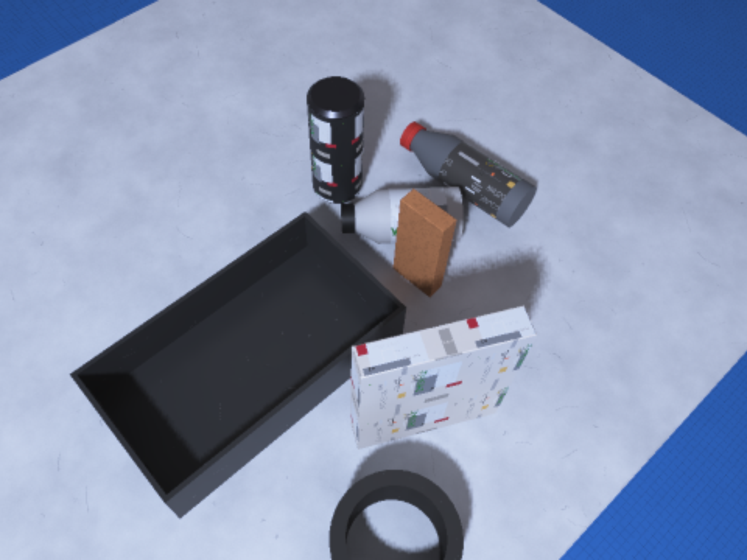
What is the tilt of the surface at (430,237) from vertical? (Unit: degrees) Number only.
0
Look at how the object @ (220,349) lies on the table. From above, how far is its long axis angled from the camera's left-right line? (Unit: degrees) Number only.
43
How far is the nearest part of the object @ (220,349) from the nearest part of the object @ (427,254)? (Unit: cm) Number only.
4.4
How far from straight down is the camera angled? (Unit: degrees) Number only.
31
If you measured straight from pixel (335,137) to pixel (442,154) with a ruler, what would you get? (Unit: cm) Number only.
12.9
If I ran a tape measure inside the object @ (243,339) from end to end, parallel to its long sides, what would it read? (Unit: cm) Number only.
24.3
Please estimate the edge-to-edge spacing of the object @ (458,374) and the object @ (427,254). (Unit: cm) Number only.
10.3
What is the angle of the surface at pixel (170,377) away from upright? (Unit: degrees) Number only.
90
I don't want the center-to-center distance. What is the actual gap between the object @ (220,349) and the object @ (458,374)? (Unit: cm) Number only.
3.2
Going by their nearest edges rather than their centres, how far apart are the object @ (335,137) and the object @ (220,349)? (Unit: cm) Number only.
5.3
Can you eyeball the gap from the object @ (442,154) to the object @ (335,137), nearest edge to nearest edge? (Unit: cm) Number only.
5.2
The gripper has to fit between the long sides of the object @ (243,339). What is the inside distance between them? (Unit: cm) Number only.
13.1
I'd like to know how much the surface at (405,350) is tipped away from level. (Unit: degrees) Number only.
0
